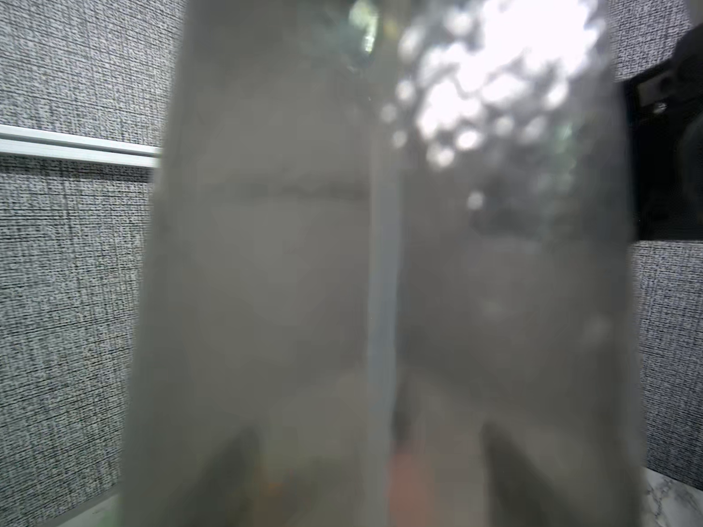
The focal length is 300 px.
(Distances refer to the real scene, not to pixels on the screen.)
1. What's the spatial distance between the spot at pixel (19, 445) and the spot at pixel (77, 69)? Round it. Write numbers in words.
forty-six centimetres
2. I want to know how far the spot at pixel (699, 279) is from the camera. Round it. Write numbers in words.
forty-five centimetres
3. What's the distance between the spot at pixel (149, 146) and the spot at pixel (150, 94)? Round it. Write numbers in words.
seven centimetres
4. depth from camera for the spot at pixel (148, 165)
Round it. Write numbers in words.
forty-five centimetres
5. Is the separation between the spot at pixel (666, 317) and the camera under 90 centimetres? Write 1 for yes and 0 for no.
1
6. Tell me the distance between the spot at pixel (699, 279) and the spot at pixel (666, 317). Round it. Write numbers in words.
seven centimetres
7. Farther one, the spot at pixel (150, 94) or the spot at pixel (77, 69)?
the spot at pixel (150, 94)
